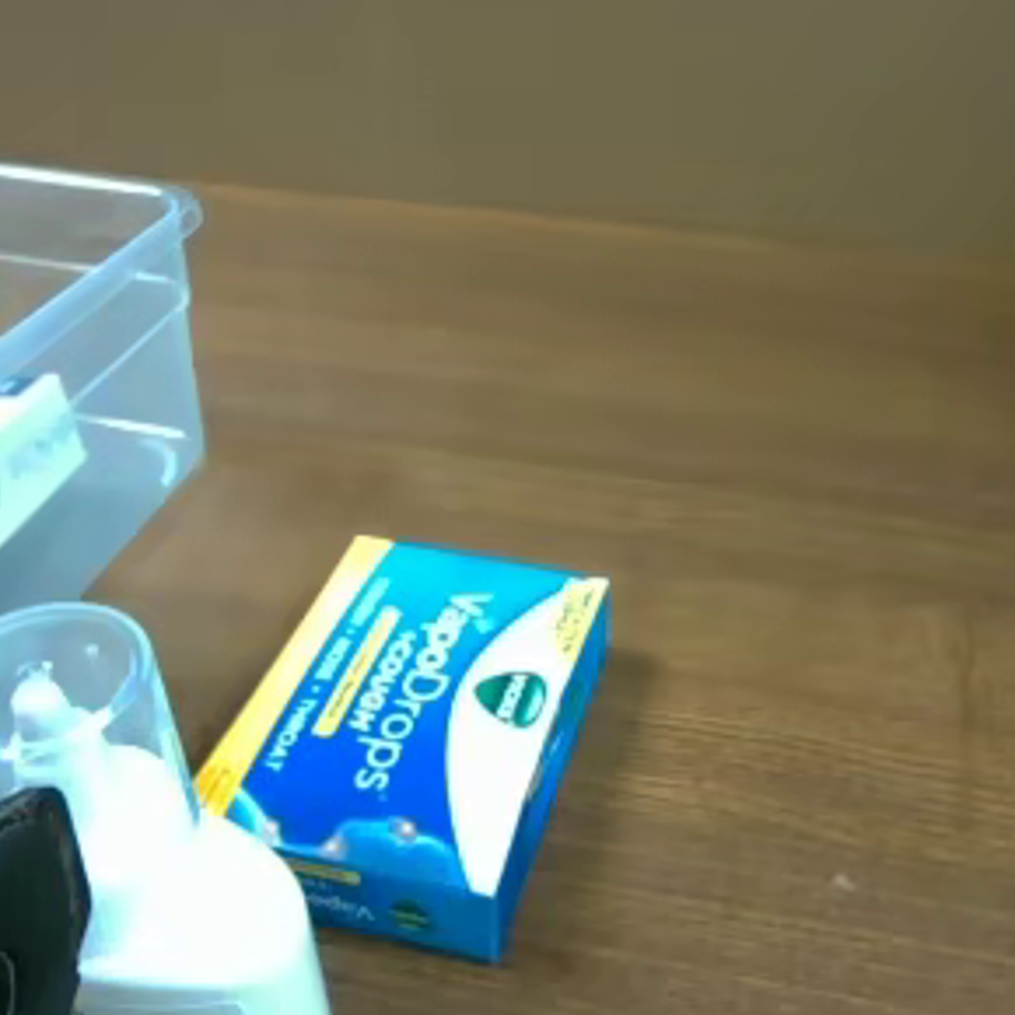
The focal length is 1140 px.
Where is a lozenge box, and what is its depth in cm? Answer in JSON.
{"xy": [383, 764], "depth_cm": 27.7}
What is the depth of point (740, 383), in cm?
49.4
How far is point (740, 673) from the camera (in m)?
0.351
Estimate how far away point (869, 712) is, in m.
0.341
